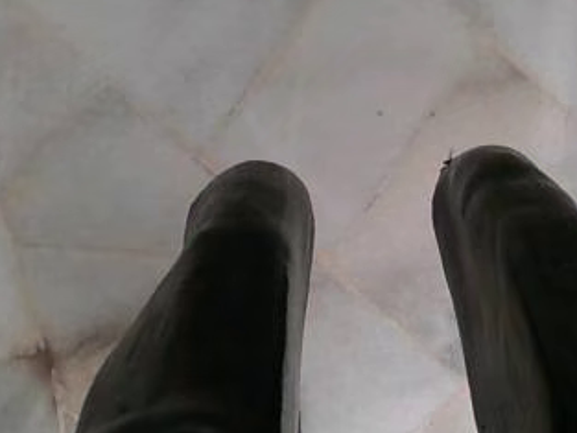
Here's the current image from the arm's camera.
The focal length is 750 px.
- how far away is pixel (52,234) from the camera in this shot
Measure in centimetres.
- ~66.2 cm
- How far away does pixel (500,137) sit from the point where this was shot? Measure in centimetres.
- ~64.9 cm
- please estimate depth for pixel (281,13)
Measure in centimetres.
- ~66.7 cm
- Please tell me the depth of pixel (417,424) as seen from the camera. Measure in centimetres.
- ~63.3 cm
- At what distance from the camera does pixel (87,310) appear? Measure in centimetres.
- ~65.5 cm
- Quick one: depth of pixel (74,378)? Measure in centimetres.
- ~65.1 cm
